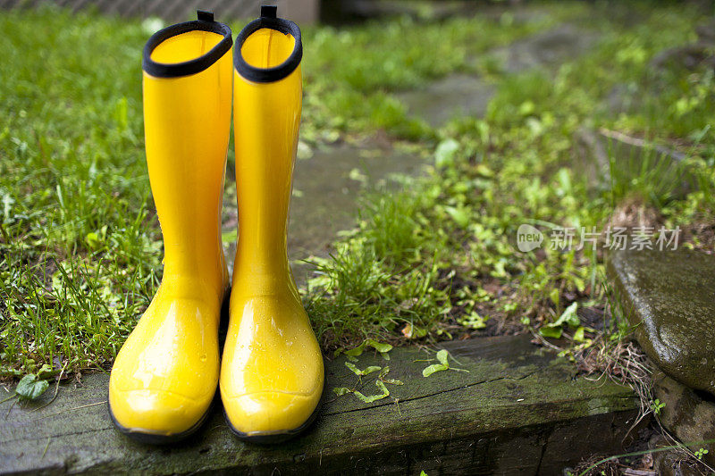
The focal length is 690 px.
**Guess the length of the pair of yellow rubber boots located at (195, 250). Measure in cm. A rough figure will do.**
around 40 cm

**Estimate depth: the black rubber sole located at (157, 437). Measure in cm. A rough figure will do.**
around 64 cm

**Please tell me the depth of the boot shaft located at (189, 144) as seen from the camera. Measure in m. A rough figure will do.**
around 0.67 m

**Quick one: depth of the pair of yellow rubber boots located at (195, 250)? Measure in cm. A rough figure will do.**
around 72 cm

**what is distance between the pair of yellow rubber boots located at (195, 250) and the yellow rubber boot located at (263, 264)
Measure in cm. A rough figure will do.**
around 7 cm

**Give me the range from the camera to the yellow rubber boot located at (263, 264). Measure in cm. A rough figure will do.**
around 74 cm

